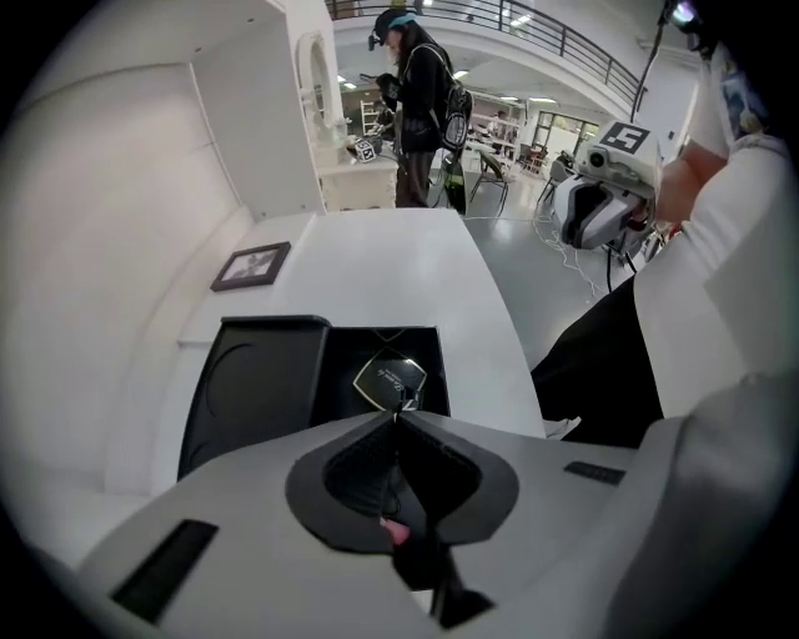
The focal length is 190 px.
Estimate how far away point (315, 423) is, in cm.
14.2
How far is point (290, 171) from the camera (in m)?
0.357
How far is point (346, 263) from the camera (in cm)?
33.9
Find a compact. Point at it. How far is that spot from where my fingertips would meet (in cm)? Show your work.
Where the fingertips would meet: at (409, 405), depth ≈ 11.0 cm
Compact: at (390, 381), depth ≈ 19.8 cm
Forward = object depth - fingertip depth = 19.8 - 11.0 = 8.8 cm
Right of the fingertips ≈ -1.5 cm
Down from the fingertips ≈ 1.5 cm
Distance = sqrt(forward^2 + right^2 + down^2) = sqrt(8.8^2 + (-1.5)^2 + 1.5^2) = 9.1 cm
